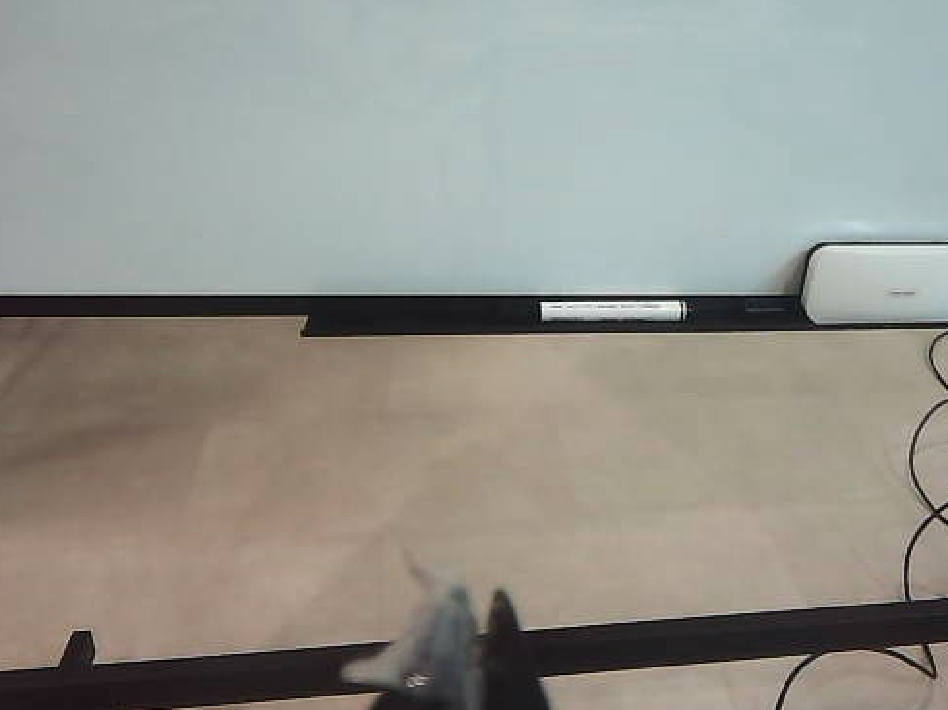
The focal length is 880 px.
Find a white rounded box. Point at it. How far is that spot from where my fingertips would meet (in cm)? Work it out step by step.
Where the fingertips would meet: at (474, 622), depth ≈ 9.5 cm
White rounded box: at (892, 283), depth ≈ 64.1 cm
Forward = object depth - fingertip depth = 64.1 - 9.5 = 54.6 cm
Right of the fingertips ≈ 25.1 cm
Down from the fingertips ≈ -2.9 cm
Total distance = √(forward² + right² + down²) = √(54.6² + 25.1² + (-2.9)²) = 60.2 cm
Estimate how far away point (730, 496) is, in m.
1.495
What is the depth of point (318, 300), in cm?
61.5
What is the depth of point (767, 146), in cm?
60.9
